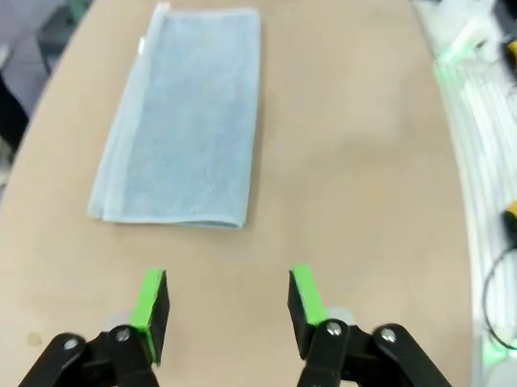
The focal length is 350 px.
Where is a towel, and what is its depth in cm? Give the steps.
Location: (187, 118)
Opposite edges: (117, 109), (256, 122)
Size in pixels = √((256 - 117)² + (122 - 109)²) = 140 px
Actual size ≈ 18.2 cm
Distance from the camera = focal length × actual size / size in pixels = 350 × 18.2 / 140 = 45.5 cm
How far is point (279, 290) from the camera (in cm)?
34.4
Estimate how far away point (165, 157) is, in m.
0.41
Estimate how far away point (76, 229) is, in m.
0.37
